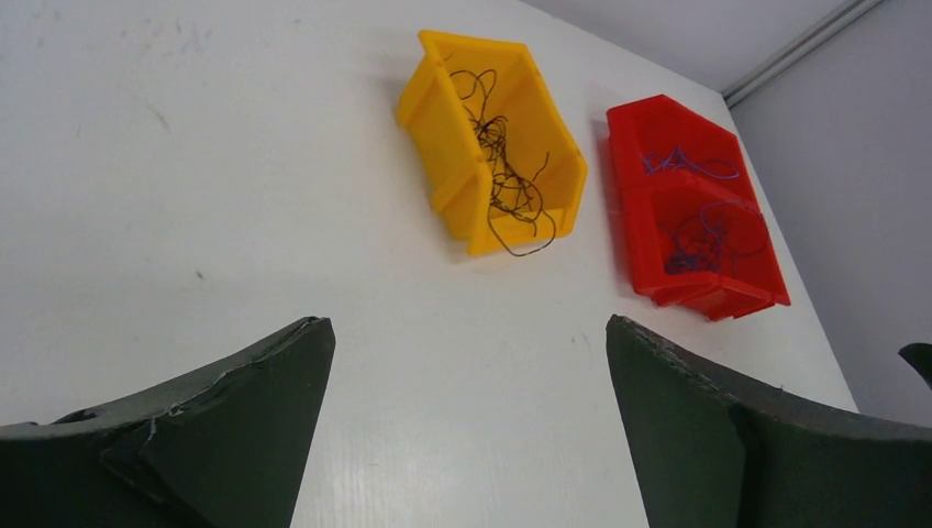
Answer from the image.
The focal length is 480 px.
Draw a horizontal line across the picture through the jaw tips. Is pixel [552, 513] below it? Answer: yes
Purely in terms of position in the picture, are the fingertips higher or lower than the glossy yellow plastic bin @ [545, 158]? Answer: lower
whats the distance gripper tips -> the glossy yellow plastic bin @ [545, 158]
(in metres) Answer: 0.315 m
